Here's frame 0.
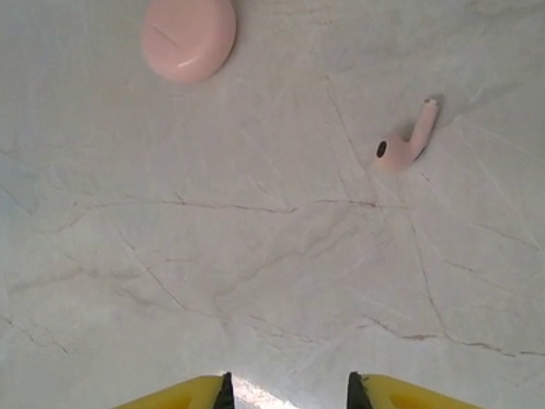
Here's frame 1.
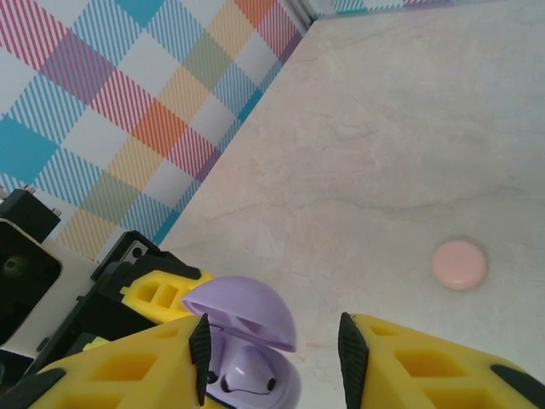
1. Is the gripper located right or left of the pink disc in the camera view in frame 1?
Left
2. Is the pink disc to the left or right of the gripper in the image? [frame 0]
Left
